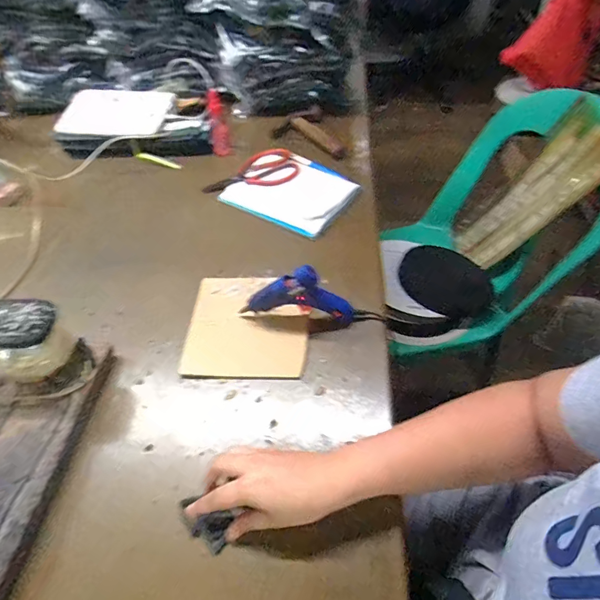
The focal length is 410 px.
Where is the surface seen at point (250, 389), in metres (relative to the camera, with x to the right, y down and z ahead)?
(-0.059, 0.107, 0.485)

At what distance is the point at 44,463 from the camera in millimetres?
425

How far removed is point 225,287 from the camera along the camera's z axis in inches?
23.28

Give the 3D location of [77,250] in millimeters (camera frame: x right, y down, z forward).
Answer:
(-363, -80, 664)

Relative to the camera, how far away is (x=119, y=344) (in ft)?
1.770

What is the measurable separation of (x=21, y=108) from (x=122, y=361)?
866mm

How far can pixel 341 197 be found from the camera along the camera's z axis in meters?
0.700

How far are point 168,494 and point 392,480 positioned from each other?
0.747ft

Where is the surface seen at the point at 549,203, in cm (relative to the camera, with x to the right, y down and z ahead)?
(48.4, -18.7, 78.7)

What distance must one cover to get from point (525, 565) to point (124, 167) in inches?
34.36

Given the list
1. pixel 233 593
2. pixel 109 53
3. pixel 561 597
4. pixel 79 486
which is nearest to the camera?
pixel 561 597

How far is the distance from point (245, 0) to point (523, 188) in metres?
0.661

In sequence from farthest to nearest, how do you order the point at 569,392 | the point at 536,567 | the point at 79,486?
the point at 79,486, the point at 569,392, the point at 536,567

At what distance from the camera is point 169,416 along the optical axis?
1.556ft

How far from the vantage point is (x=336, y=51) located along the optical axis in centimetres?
81.0

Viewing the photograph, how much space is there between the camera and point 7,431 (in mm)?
445

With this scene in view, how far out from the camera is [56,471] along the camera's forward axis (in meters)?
0.423

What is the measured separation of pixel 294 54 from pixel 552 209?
1.941ft

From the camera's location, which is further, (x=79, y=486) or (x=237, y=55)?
(x=237, y=55)

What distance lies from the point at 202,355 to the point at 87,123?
642 millimetres

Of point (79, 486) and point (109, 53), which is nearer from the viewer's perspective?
point (79, 486)

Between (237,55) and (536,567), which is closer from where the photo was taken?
(536,567)

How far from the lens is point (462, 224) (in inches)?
42.68
